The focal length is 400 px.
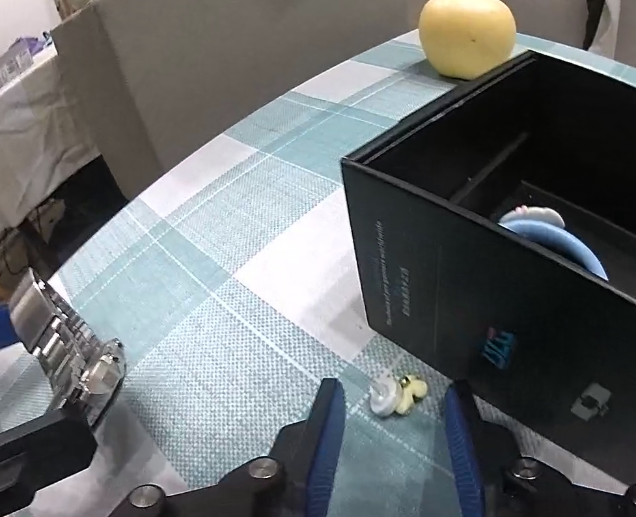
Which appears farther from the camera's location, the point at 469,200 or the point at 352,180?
the point at 469,200

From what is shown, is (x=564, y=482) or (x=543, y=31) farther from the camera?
(x=543, y=31)

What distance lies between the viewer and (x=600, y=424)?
7.8cm

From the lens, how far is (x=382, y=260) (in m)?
0.109

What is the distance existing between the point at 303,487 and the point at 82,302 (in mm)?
172

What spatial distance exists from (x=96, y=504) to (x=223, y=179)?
184 millimetres

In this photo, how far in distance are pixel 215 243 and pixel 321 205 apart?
2.22 inches

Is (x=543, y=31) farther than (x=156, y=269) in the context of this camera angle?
Yes

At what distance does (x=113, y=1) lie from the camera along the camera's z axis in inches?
8.93

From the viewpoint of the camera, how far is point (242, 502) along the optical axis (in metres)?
0.067

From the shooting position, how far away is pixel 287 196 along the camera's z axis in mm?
210

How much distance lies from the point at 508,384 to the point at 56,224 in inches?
37.37

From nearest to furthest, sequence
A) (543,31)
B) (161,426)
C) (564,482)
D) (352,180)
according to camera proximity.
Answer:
1. (564,482)
2. (352,180)
3. (161,426)
4. (543,31)

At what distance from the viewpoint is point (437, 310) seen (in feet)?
0.342

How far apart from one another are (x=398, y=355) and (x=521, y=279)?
0.229 ft

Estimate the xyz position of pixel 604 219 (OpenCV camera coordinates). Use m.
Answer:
(0.135, -0.022, 0.156)

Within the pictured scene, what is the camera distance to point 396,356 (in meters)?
0.136

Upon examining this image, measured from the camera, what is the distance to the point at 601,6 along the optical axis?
0.752 m

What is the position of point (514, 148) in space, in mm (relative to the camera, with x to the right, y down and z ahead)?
(84, -50, 156)

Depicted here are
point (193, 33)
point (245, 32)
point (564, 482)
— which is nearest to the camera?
point (564, 482)

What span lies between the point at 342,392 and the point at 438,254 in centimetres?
5.2

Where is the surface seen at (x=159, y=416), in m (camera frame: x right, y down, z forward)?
(-0.063, 0.058, 0.137)

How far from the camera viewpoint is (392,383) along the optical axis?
4.73 inches
